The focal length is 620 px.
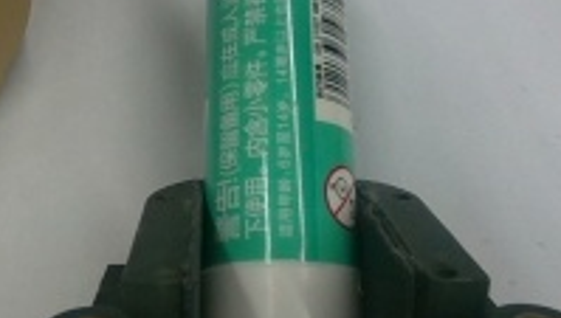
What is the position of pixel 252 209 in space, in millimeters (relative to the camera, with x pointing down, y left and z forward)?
(7, 4, 86)

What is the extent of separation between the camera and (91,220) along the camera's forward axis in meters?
0.120

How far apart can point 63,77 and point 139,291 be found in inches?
2.91

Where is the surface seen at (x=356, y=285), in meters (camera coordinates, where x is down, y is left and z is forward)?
(0.018, -0.011, 0.088)

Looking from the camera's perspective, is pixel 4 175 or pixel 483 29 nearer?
pixel 4 175

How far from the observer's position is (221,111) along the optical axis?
0.299 ft

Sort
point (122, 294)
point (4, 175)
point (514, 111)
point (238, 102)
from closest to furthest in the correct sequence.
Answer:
point (122, 294), point (238, 102), point (4, 175), point (514, 111)

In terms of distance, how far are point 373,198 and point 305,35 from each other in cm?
2.6

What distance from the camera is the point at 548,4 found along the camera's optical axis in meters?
0.152

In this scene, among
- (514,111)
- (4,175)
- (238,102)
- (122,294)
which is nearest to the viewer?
(122,294)

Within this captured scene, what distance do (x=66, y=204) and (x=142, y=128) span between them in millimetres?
22

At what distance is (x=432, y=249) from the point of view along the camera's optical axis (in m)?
0.078

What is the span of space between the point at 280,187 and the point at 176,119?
49 millimetres

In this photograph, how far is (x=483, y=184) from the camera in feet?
0.447

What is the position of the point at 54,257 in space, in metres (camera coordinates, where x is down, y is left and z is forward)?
(0.019, 0.045, 0.116)

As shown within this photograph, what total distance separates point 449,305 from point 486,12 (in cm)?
9.5

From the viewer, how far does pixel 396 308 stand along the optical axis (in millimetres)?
78

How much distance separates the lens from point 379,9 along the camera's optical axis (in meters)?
0.144

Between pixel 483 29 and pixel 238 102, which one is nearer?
pixel 238 102

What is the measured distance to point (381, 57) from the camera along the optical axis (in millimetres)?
141

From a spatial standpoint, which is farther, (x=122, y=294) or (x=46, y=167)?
(x=46, y=167)

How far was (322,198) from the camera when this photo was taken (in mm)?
88
